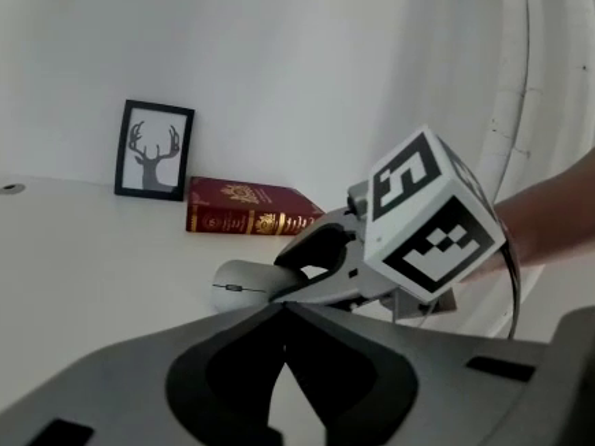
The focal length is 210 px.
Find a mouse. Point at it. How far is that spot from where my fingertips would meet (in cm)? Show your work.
Where the fingertips would meet: pixel (291, 291), depth ≈ 11.0 cm
Mouse: pixel (242, 282), depth ≈ 19.4 cm
Ahead = object depth - fingertip depth = 19.4 - 11.0 = 8.4 cm
Right of the fingertips ≈ -4.2 cm
Down from the fingertips ≈ 3.2 cm
Straight-line distance = sqrt(ahead^2 + right^2 + down^2) = sqrt(8.4^2 + (-4.2)^2 + 3.2^2) = 9.9 cm
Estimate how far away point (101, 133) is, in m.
0.365
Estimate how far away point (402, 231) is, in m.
0.092
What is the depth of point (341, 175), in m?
0.599
